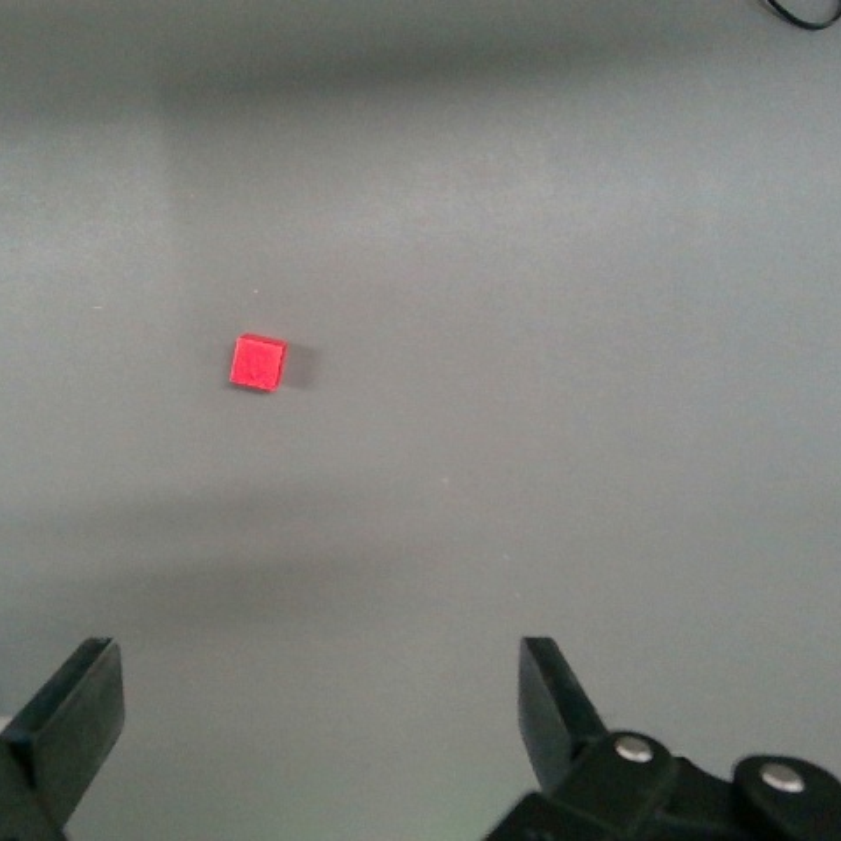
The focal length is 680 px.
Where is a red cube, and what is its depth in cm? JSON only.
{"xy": [260, 354], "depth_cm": 52.8}
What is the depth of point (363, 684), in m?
0.610
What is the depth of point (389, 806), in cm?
63.3
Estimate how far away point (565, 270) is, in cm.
53.9
